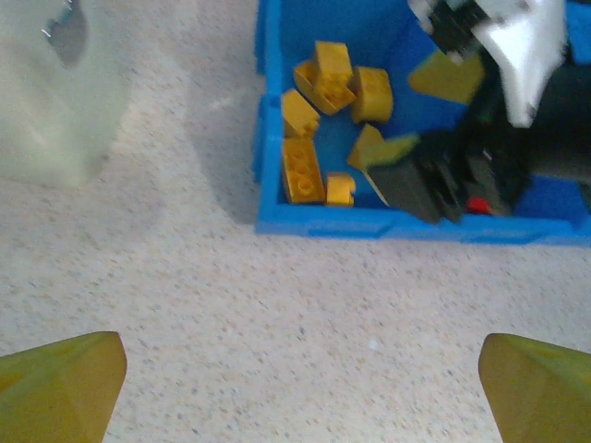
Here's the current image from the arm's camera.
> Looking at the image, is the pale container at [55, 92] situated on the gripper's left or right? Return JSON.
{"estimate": "left"}
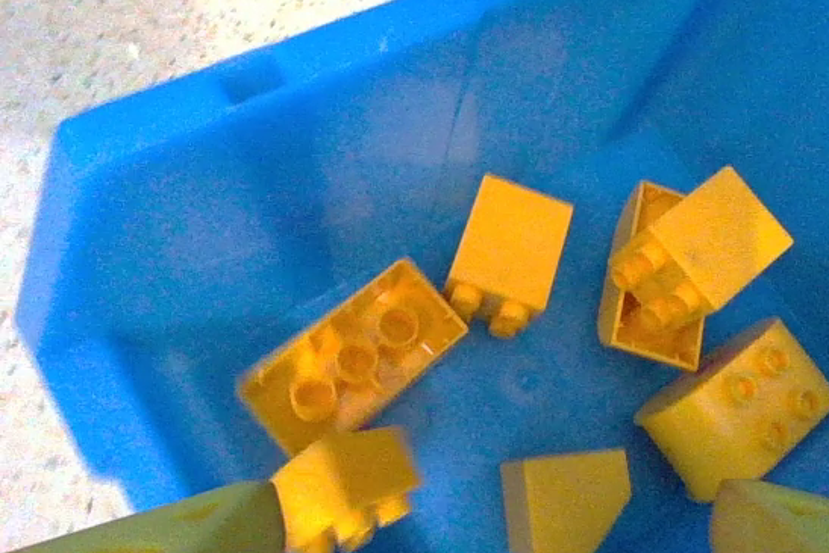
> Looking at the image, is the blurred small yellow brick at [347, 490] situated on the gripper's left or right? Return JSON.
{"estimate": "left"}
